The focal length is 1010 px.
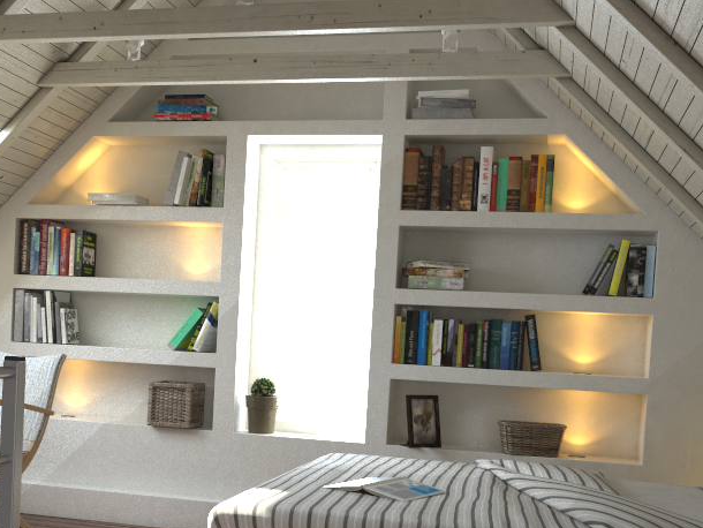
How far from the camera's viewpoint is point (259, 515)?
2.52 m

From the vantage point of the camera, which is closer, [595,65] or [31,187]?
[595,65]

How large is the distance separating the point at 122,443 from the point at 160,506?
36cm

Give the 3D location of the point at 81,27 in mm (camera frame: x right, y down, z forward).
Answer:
(-925, -805, 3515)

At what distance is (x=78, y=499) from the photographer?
14.8 feet

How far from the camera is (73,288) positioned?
4.67 meters

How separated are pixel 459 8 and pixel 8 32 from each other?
155cm

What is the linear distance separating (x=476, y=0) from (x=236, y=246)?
1.71 m

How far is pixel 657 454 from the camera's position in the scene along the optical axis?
4.13 m

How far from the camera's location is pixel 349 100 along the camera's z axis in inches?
185

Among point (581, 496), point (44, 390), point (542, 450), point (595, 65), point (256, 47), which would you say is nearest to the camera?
point (581, 496)

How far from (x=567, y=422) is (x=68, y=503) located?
227 cm

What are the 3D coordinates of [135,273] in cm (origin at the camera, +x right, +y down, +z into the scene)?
(-104, 4, 483)

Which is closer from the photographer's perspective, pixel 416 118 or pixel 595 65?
pixel 595 65

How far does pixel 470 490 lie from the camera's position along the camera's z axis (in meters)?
2.94

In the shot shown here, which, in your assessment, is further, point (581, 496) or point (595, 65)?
point (595, 65)

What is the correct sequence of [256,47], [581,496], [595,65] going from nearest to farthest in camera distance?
1. [581,496]
2. [595,65]
3. [256,47]

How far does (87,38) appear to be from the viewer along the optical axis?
139 inches

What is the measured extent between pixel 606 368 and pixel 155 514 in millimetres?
2074

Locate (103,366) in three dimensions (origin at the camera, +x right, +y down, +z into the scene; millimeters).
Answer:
(-1204, 490, 4824)

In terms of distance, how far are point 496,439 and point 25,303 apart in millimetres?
2273

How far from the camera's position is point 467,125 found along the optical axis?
438 centimetres

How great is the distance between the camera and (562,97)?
13.9 feet
